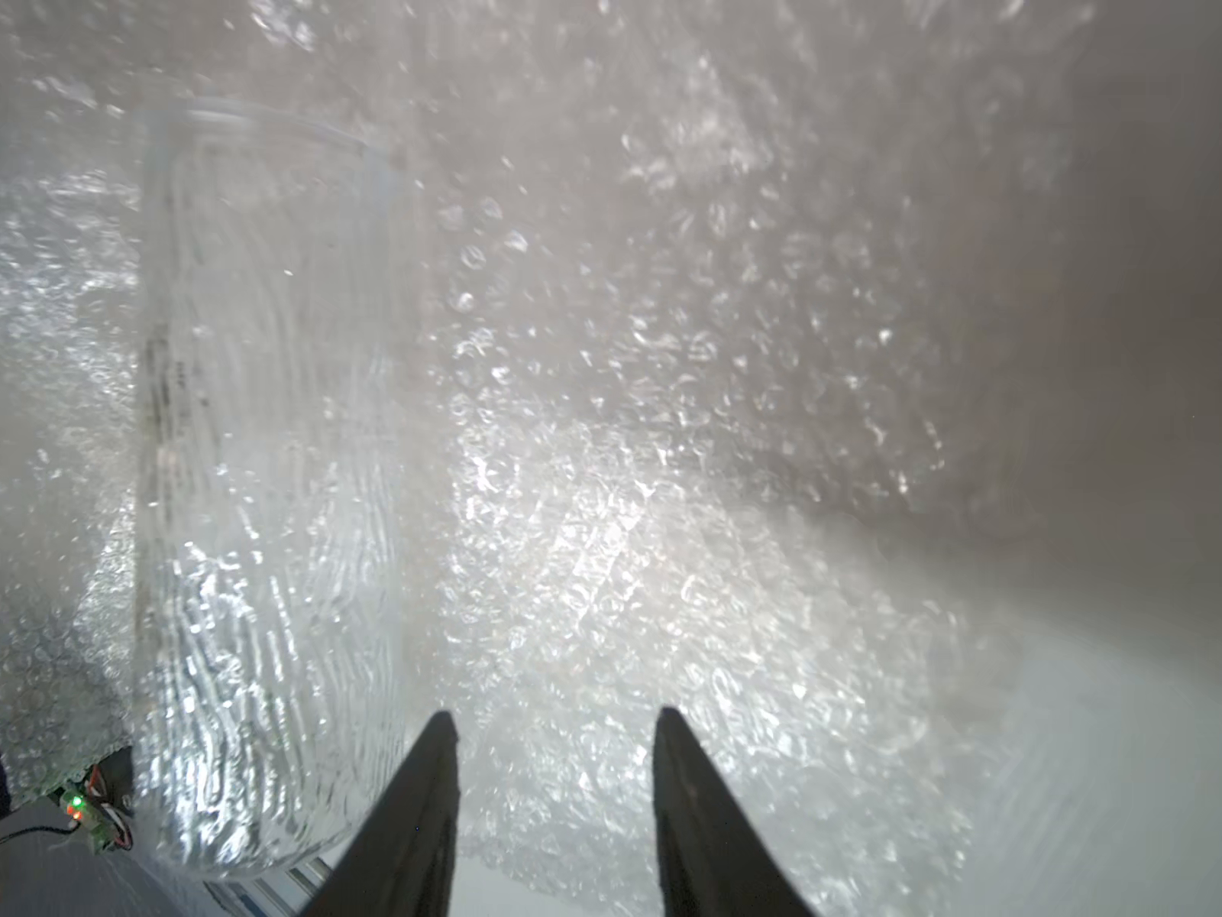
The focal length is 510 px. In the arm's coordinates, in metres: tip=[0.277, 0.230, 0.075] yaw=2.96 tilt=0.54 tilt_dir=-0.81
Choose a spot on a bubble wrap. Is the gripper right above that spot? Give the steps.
Bubble wrap: pixel (730, 221)
Where the gripper would land: (643, 598)
Error right in the picture ≈ 0.020 m
Error up in the picture ≈ 0.098 m
Picture right, in the arm's axes = (cos(yaw), sin(yaw)) = (cos(2.96), sin(2.96)) = (-0.984, 0.181)
Picture up, in the arm's axes = (-sin(yaw), cos(yaw)) = (-0.181, -0.984)
Move = error right · picture right + error up · picture up = 0.020 · (-0.984, 0.181) + 0.098 · (-0.181, -0.984) = (-0.037, -0.093) m
New position = tip + move = (0.277, 0.230) + (-0.037, -0.093) = (0.240, 0.137) m
Length of the move = √((-0.037)² + (-0.093)²) = 0.100 m
Lined up (within 0.02 m)? 0.100 ≥ 0.02, so no
